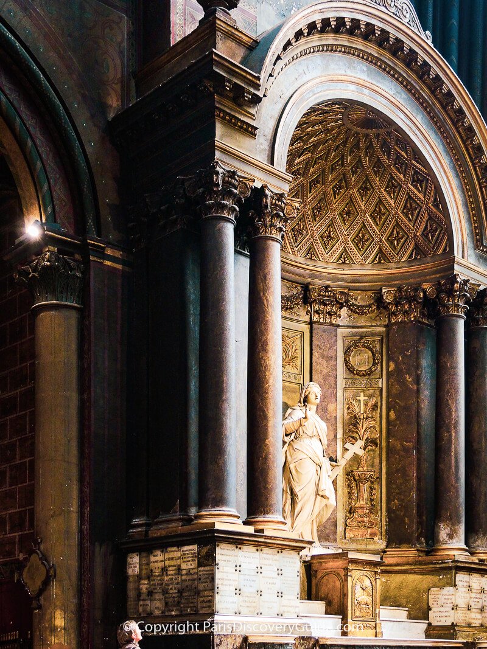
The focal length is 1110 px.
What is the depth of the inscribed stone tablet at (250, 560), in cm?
1177.3
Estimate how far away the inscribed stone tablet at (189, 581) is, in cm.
1161.7
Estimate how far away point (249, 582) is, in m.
11.727
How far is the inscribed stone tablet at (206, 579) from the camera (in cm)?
1144.5
